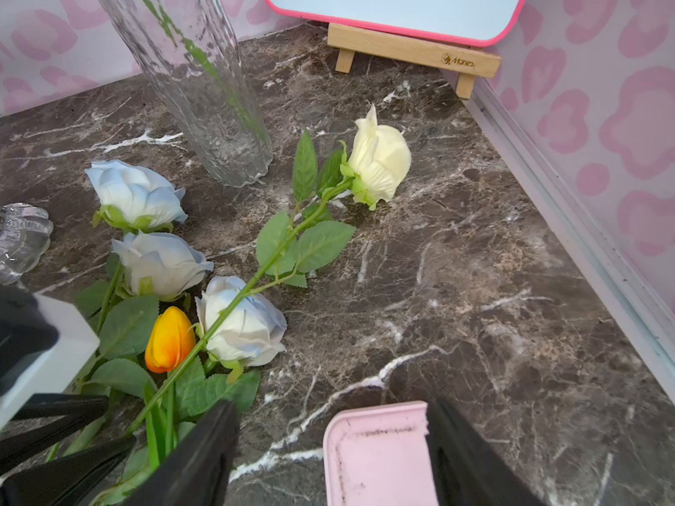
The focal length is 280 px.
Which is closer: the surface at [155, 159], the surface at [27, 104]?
The surface at [155, 159].
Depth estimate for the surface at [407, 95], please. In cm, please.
About 35.6 cm.
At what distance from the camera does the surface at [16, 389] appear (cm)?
About 10.5 cm.
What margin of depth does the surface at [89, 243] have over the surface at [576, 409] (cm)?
About 7.3 cm.
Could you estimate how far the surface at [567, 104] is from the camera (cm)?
About 33.2 cm.
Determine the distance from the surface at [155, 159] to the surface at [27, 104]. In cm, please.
About 24.8 cm.
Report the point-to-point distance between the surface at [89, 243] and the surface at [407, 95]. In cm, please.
About 39.9 cm.
